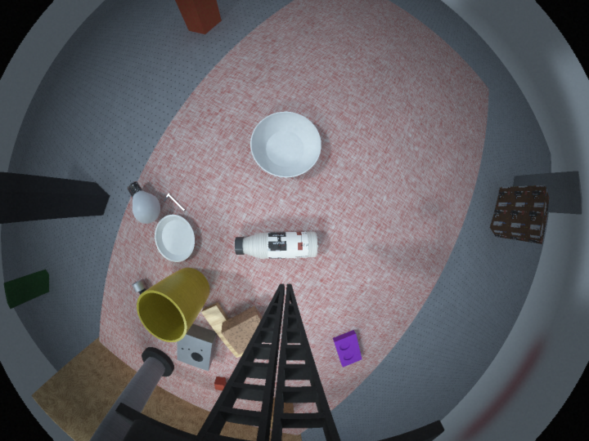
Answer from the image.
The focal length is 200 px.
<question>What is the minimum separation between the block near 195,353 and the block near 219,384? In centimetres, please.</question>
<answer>6</answer>
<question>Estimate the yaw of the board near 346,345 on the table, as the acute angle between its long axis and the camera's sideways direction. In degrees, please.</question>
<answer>72</answer>
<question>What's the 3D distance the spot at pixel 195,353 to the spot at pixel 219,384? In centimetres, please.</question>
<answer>10</answer>
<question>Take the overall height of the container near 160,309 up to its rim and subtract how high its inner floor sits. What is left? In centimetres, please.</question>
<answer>12</answer>
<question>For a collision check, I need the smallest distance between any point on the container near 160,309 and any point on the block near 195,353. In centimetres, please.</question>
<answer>5</answer>
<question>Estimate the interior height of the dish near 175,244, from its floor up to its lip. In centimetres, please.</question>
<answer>1</answer>
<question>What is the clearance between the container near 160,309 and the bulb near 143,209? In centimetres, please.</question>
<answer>10</answer>
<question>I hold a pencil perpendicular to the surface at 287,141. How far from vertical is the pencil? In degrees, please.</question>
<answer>0</answer>
